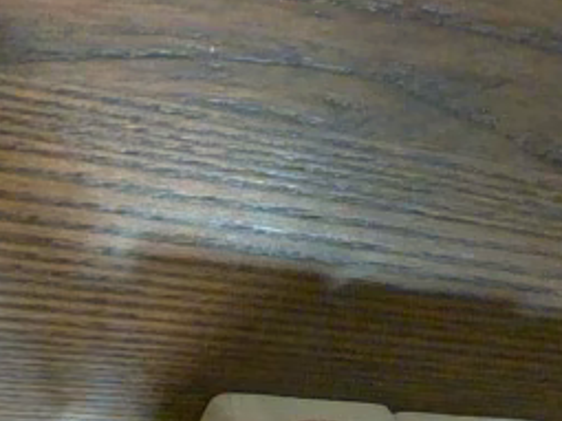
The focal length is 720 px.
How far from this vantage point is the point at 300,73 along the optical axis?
0.08m

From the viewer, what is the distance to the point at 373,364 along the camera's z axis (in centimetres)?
10.8

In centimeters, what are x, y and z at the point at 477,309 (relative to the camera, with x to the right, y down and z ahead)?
(2.7, 1.5, 11.0)

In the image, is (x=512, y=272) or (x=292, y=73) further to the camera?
(x=512, y=272)

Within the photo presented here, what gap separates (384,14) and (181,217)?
0.101 feet

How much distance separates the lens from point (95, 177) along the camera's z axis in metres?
0.08

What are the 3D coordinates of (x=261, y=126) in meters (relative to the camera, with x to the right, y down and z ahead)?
(-0.003, -0.009, 0.083)

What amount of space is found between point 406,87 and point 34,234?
0.05 m

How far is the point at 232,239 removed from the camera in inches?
3.50

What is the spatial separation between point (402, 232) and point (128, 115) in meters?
0.04

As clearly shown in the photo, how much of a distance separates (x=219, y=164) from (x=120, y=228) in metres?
0.01

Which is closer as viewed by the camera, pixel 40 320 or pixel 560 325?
pixel 40 320

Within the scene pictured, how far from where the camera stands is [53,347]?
87 millimetres

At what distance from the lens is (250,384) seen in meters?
0.10

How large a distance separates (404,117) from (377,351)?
1.40 inches

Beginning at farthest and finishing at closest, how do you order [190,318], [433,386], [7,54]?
1. [433,386]
2. [190,318]
3. [7,54]

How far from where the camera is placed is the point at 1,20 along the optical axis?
0.07 metres

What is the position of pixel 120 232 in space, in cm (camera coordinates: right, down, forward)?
(-1.9, 0.2, 8.3)

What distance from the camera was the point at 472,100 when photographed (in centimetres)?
9.2

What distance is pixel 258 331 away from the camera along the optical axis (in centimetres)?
9.7

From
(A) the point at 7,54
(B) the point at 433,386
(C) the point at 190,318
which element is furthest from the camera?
(B) the point at 433,386

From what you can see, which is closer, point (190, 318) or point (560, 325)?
point (190, 318)

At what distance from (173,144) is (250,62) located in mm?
12
